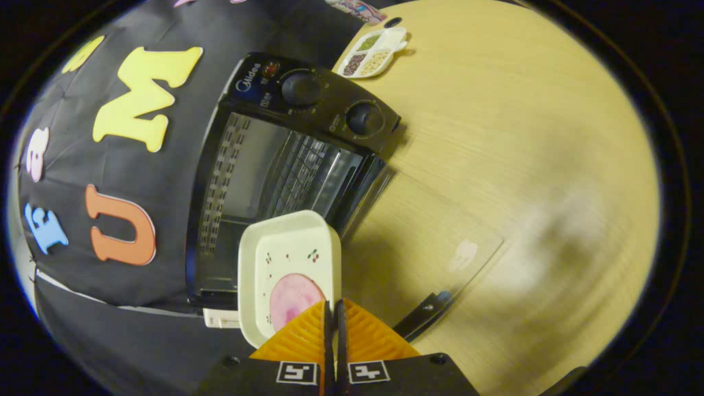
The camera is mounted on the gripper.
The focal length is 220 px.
What distance is the door handle near x=425, y=315 from the camera at? Answer in centimeters. Just the number.

17.3

Which sits closer to the camera, the spot at pixel x=237, y=103 or the white dish near x=288, y=259, in this frame?

spot at pixel x=237, y=103

If I'm looking through this camera, how far away is the spot at pixel x=319, y=102? Answer in centimeters. Just the number.

17.6

what depth is the spot at pixel x=438, y=203 at
Answer in centimeters. Just the number.

20.2

How far from the camera would you say the spot at pixel x=291, y=93 is? Answer in centimeters. Just the number.

15.7

